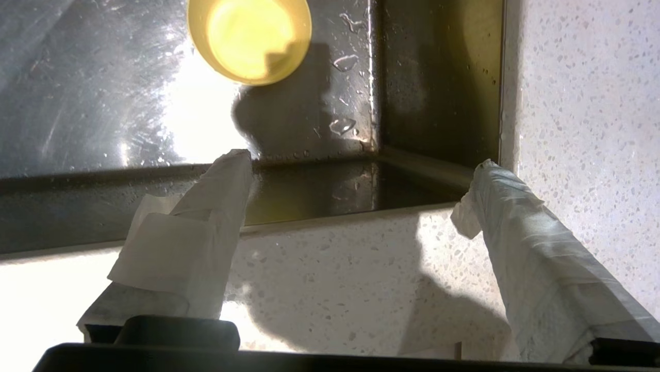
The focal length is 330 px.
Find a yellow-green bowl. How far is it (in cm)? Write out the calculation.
Pixel: (249, 39)
Edges: (193, 43), (310, 43)
Apparent size = 310 - 193 = 117 px
True size ≈ 12.5 cm
Distance = focal length · true size / apparent size = 330 · 12.5 / 117 = 35.3 cm
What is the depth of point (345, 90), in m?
0.404
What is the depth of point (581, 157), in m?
0.233
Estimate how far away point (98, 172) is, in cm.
35.7
